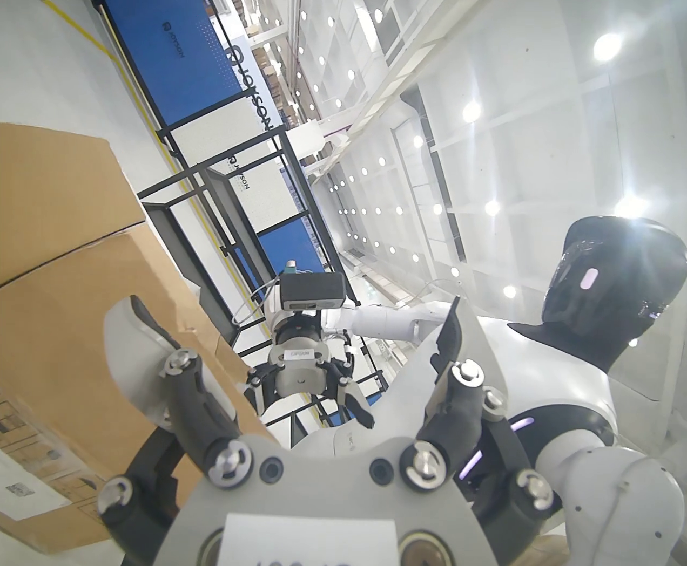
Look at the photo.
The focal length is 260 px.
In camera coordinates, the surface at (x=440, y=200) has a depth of 254 in.
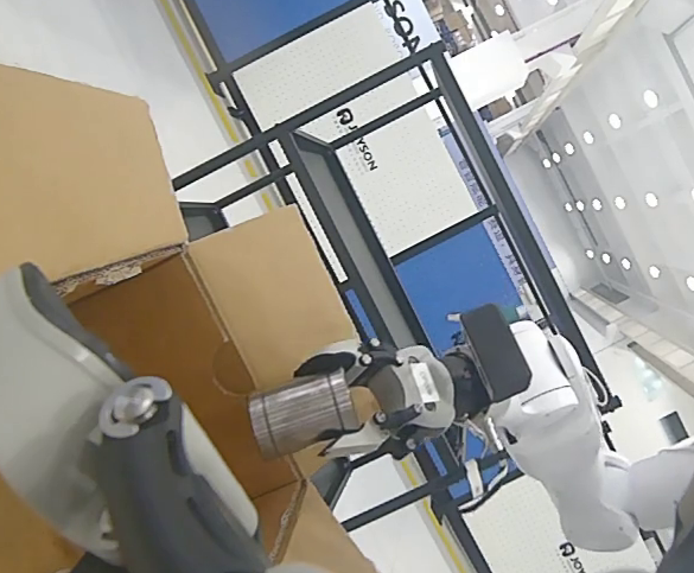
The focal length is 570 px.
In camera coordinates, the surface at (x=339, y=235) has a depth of 44 in.
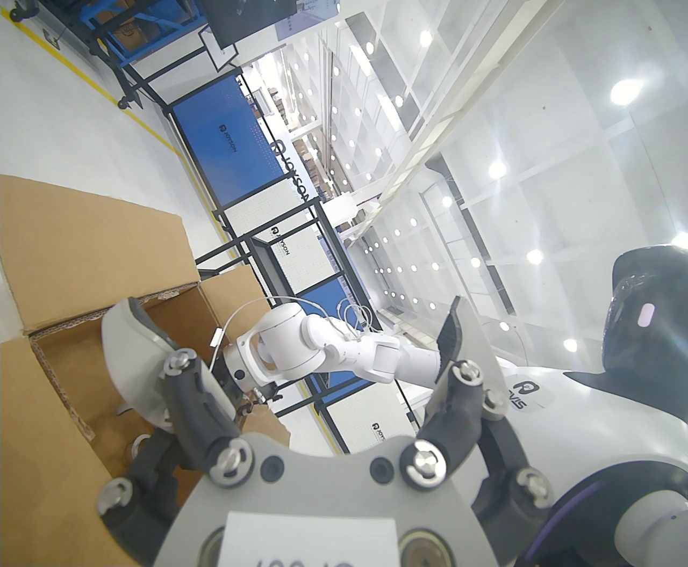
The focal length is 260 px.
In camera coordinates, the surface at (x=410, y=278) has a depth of 295 in.
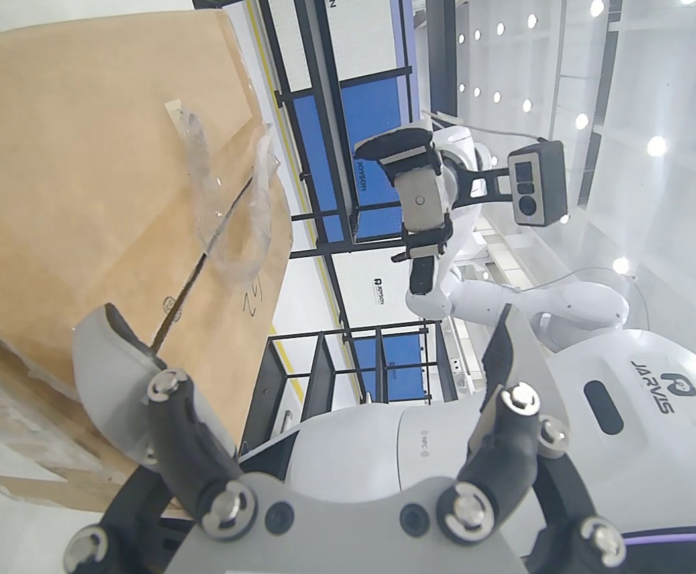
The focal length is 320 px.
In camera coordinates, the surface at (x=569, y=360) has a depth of 16 in.
